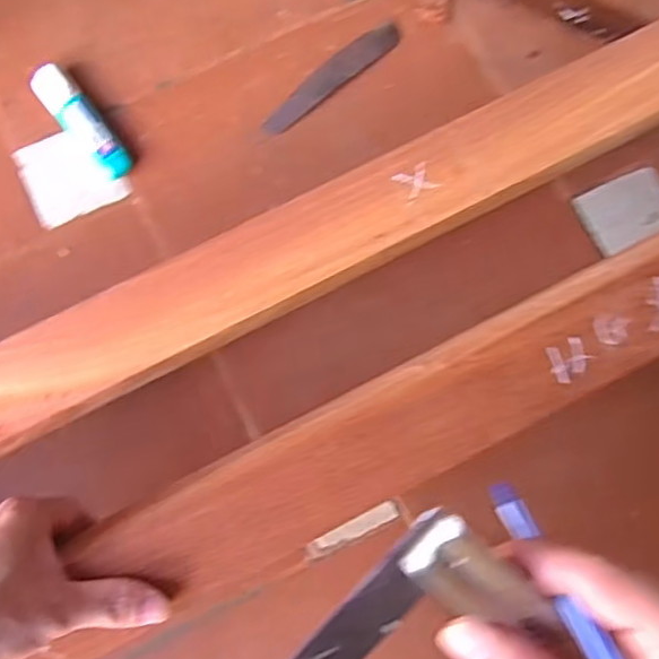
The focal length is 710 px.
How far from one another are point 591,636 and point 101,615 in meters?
0.232

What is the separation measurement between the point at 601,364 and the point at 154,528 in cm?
28.0

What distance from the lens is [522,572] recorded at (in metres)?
0.294

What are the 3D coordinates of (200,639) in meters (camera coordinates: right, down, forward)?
(-0.092, 0.218, 0.492)

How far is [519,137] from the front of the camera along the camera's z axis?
18.41 inches

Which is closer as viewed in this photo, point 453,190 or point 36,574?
point 36,574

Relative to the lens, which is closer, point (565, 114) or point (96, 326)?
point (96, 326)

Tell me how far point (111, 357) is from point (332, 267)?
14.6 centimetres

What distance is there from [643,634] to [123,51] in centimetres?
51.1

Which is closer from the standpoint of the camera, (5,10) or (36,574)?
(36,574)

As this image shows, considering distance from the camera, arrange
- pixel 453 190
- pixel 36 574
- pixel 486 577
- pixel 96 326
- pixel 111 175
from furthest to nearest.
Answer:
pixel 111 175 > pixel 453 190 > pixel 96 326 > pixel 36 574 > pixel 486 577

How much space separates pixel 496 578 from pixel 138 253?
1.170 ft

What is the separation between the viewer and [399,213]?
449mm

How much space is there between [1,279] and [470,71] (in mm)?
405

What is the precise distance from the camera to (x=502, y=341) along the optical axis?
43.2 centimetres

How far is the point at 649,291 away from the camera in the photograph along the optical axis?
459 mm

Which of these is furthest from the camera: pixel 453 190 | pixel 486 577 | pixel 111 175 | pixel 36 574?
pixel 111 175

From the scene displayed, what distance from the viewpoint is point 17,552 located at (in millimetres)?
354

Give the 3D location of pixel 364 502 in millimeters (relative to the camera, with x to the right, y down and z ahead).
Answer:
(18, 101, 423)

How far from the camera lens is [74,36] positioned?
544mm

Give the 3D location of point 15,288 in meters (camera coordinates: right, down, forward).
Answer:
(-0.238, -0.031, 0.504)

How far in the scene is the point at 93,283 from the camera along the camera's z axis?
516mm

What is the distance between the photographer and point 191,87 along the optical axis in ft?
1.813
